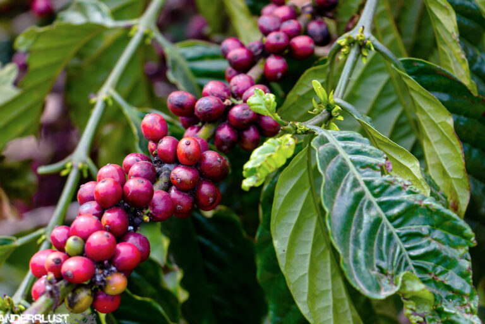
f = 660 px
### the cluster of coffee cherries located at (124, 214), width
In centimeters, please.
That'd be about 4 cm.

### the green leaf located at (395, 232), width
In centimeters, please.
That'd be about 5 cm.

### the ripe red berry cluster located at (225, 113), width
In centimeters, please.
That'd be about 4 cm.

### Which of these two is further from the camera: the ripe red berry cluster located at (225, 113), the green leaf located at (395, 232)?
That would be the ripe red berry cluster.

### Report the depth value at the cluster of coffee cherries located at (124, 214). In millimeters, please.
I'd say 268 mm.

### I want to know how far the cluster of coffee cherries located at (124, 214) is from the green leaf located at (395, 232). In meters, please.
Estimated: 0.11 m.

